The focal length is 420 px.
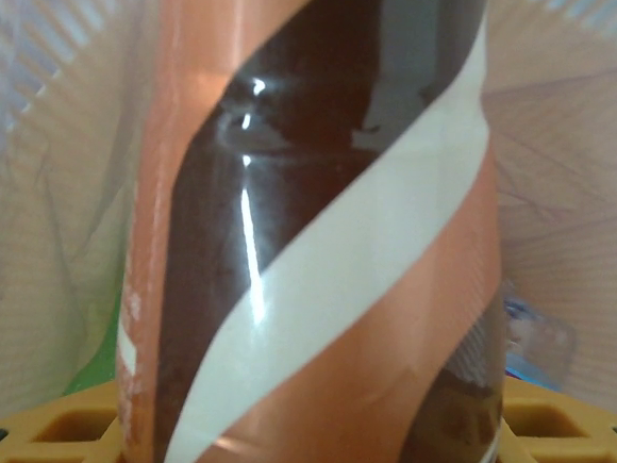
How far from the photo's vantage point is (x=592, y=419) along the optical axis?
2.55 inches

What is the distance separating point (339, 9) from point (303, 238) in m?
0.03

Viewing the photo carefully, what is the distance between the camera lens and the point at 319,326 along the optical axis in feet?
0.16

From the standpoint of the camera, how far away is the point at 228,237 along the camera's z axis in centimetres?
4.9

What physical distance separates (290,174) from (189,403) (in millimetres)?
30

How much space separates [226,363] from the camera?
0.159 feet

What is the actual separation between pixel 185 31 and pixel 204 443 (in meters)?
0.05

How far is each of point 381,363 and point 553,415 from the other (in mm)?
36

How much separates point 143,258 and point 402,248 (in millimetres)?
33

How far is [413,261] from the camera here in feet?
0.17

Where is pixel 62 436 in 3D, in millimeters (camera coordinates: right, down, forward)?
(-38, 32, 63)

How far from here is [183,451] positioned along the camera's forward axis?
0.164 feet

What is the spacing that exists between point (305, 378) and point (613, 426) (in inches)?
1.89

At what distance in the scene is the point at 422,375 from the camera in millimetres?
50

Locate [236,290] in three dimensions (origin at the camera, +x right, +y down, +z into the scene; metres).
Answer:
(-0.008, 0.007, 0.048)

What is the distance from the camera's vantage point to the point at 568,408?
0.07m

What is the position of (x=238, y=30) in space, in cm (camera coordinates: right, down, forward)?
(-0.8, -2.4, 5.0)

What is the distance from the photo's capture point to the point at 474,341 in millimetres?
54
